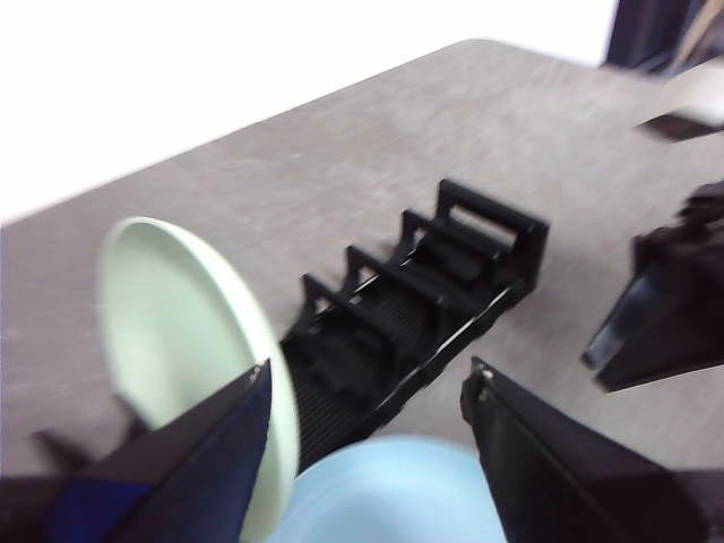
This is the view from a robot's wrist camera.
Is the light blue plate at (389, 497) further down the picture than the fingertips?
Yes.
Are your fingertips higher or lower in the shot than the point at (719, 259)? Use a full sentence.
In the shot, the fingertips appear lower than the point at (719, 259).
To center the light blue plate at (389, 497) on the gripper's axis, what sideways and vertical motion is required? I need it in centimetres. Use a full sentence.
The sideways and vertical offset from the gripper's axis to the light blue plate at (389, 497) is 1.3 cm right and 20.4 cm down.
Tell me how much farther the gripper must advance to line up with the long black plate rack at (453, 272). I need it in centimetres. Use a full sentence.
To be level with the long black plate rack at (453, 272), the gripper must still advance 33.3 cm.
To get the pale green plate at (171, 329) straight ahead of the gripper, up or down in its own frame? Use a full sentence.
In the gripper's own frame, the vertical direction toward the pale green plate at (171, 329) is down.
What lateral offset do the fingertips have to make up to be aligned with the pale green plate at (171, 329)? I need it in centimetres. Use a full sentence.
The left-right offset of the pale green plate at (171, 329) with respect to the end effector is 13.6 cm left.
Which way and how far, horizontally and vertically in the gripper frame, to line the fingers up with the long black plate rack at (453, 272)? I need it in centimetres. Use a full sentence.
To center the long black plate rack at (453, 272) on the tool axis, the gripper moves 7.7 cm right and 9.5 cm down.
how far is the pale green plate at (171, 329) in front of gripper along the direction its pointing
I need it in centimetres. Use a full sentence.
Moving straight along its axis, the tool tip reaches the level of the pale green plate at (171, 329) after 20.1 cm.
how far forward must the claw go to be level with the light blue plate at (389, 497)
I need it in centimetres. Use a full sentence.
Depth-wise, along the approach, the light blue plate at (389, 497) lies in front of the fingers by 17.0 cm.
